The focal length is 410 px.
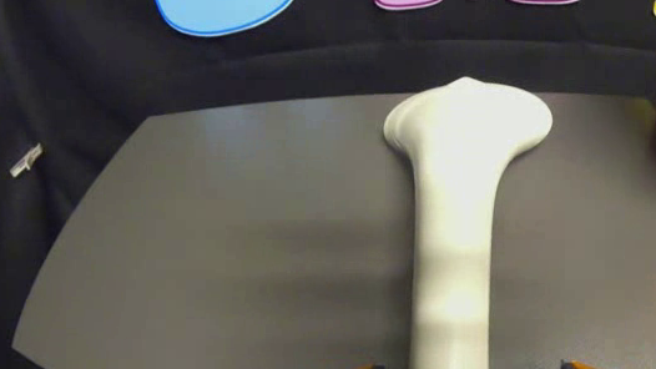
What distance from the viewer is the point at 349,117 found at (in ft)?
1.15

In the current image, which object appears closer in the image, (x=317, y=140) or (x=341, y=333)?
(x=341, y=333)

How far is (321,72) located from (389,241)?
573 millimetres

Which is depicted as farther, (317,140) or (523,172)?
(317,140)

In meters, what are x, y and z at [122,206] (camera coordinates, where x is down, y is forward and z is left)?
(0.019, 0.349, 0.198)

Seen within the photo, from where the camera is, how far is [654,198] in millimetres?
200

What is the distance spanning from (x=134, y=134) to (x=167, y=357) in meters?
0.33

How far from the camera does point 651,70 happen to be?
0.60 metres

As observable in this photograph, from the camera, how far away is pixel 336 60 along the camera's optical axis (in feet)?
2.36

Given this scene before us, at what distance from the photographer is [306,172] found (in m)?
0.31

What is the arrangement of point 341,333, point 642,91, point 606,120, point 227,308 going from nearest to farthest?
point 341,333, point 227,308, point 606,120, point 642,91

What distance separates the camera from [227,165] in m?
0.34

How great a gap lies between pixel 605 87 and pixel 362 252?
2.370 feet

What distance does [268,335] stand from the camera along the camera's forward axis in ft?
0.70

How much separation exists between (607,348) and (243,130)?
349 millimetres

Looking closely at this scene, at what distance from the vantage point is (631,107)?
0.896ft

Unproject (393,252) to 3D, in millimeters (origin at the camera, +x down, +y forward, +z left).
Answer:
(45, 232, -37)

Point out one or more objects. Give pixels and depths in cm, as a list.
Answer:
- cream-white plastic garment steamer [455,277]: 17.2 cm
- flat grey bench [228,263]: 26.1 cm
